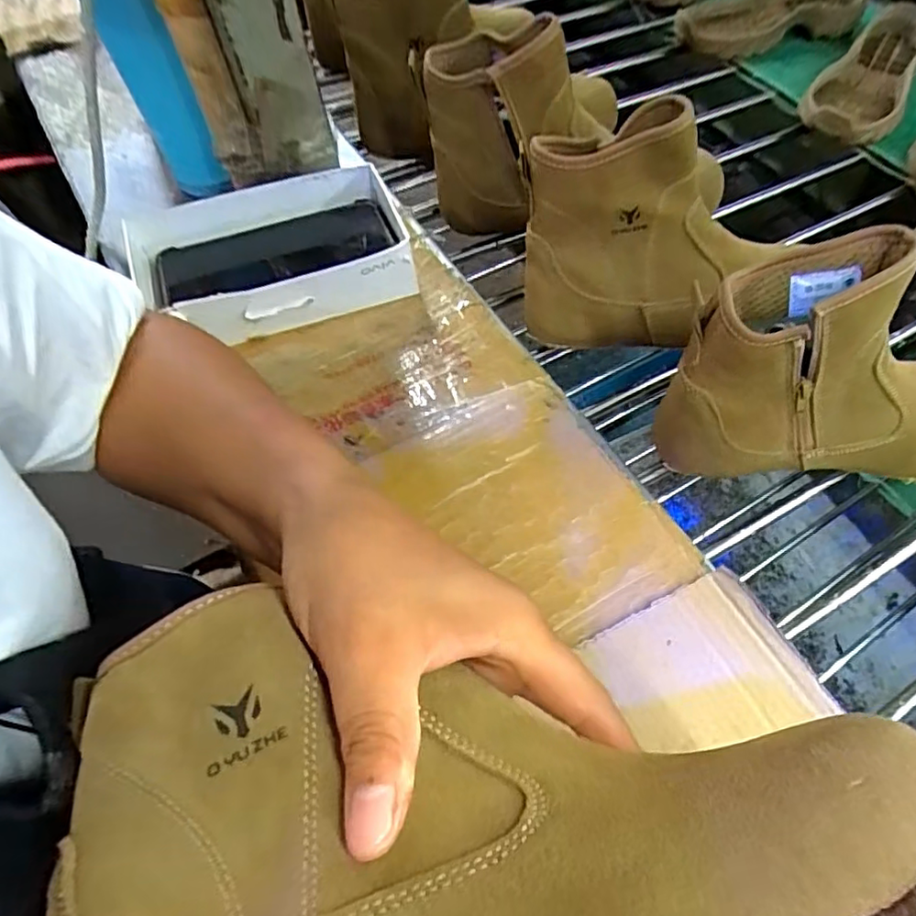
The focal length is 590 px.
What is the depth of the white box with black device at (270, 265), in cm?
44.6
